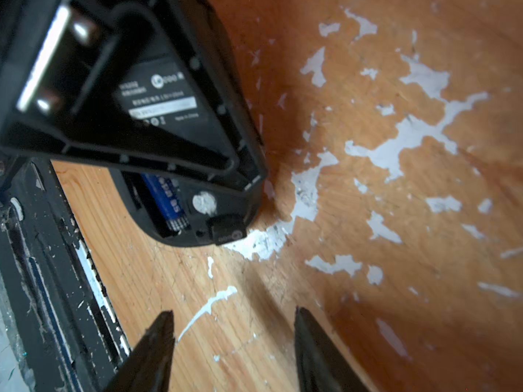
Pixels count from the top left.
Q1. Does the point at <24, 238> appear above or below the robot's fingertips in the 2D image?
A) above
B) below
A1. A)

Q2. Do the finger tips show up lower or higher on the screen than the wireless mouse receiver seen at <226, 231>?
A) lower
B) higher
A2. A)

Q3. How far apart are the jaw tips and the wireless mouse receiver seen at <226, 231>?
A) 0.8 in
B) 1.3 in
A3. B)

